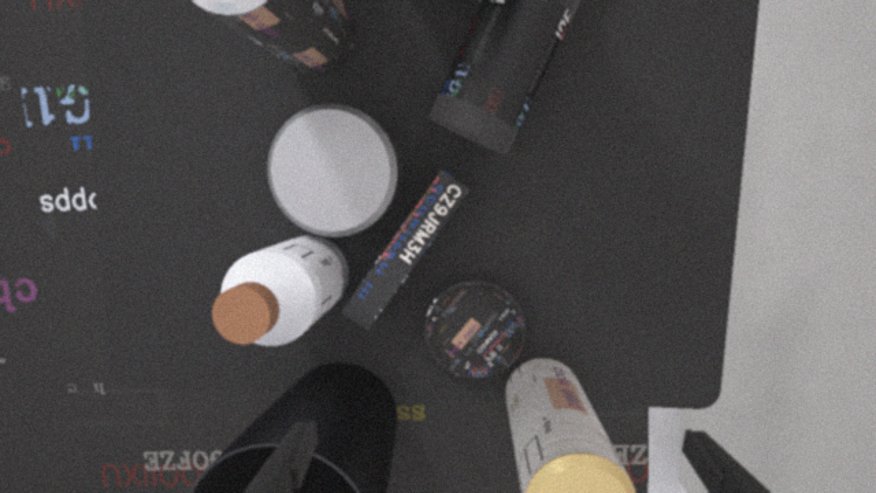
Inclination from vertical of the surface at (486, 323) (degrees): 90
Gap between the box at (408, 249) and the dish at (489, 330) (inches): 1.0
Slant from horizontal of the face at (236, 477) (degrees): 87
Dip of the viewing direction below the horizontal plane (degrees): 81
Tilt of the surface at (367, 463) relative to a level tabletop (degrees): 88
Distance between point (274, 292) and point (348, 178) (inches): 3.6
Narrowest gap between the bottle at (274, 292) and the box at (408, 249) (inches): 0.3
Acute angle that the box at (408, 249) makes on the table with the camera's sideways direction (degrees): 54
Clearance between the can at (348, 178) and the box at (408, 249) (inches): 0.6
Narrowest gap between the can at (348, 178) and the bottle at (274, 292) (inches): 0.3
